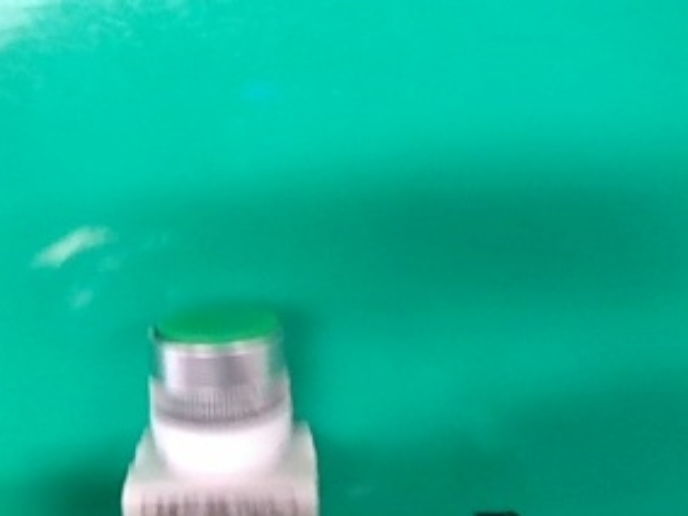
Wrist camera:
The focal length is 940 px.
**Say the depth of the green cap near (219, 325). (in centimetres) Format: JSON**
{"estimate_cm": 19.0}

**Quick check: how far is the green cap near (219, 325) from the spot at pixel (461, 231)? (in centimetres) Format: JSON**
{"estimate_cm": 5.5}

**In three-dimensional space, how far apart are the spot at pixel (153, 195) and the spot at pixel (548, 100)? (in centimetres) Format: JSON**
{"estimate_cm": 8.4}

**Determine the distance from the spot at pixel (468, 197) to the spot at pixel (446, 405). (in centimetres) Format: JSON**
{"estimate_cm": 4.6}

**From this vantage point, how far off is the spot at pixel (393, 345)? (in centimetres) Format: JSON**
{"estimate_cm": 20.6}

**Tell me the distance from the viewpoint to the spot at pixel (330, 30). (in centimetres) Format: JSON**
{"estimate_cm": 19.0}

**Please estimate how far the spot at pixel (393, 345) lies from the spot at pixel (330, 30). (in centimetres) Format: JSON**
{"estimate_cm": 6.8}

